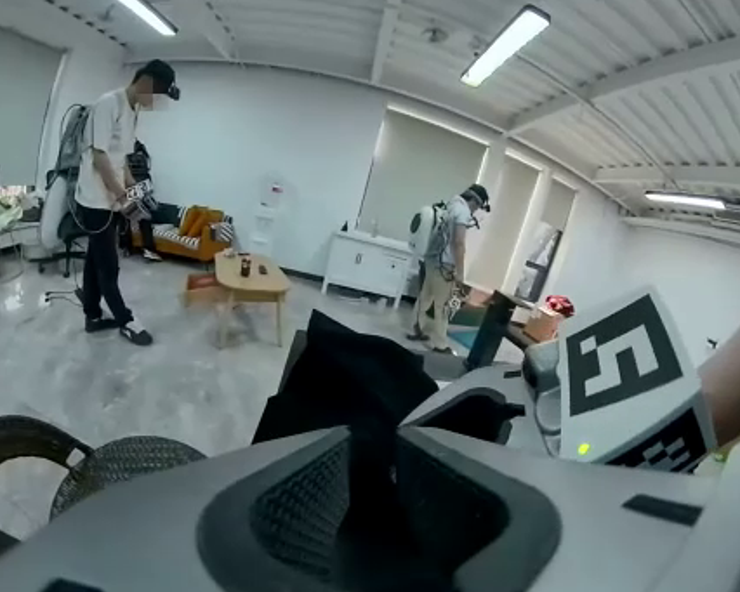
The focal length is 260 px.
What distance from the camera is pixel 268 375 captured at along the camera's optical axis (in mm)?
1529

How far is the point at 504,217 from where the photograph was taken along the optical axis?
3802 mm

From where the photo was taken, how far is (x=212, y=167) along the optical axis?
3.066m

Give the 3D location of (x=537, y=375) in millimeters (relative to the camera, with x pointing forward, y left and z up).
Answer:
(129, -95, -45)

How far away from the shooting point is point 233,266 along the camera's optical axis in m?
1.856

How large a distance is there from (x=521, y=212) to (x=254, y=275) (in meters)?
4.051

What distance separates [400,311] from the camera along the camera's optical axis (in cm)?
337.9

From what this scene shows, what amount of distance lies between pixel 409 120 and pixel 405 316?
271.2 centimetres

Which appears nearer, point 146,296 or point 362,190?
point 146,296

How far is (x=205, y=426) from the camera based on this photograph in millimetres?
1048

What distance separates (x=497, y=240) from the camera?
390.6 cm

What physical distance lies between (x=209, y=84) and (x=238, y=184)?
155.4 centimetres

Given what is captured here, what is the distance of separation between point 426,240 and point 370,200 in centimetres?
159.6

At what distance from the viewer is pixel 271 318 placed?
2.260m

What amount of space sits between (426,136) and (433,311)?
8.415ft

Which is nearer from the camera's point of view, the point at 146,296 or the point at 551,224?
the point at 146,296

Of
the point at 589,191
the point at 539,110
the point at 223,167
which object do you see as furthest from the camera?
the point at 589,191

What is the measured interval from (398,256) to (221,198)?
252.1 centimetres

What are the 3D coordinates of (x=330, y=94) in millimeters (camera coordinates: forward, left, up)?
(2983, 527, 2677)

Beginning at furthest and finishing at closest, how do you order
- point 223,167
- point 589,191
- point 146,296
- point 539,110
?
point 589,191 → point 223,167 → point 539,110 → point 146,296

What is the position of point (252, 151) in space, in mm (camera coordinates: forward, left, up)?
(3086, 1556, 1919)

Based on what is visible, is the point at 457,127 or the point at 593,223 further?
the point at 593,223

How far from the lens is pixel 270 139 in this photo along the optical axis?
3069mm
